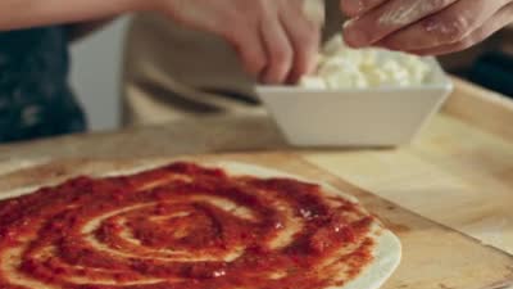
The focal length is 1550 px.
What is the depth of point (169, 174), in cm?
114.9
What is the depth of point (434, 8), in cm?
104.4
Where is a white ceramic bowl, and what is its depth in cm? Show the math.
Pixel: (357, 112)
Edge pixels: (275, 120), (446, 96)
Span in the image = sqrt((446 - 275)^2 + (120 - 96)^2) = 173 px
True span: about 13.4 cm
Distance = focal length * true span / span in the image = 1550 * 13.4 / 173 = 120.1 cm
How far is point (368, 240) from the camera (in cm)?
102.8
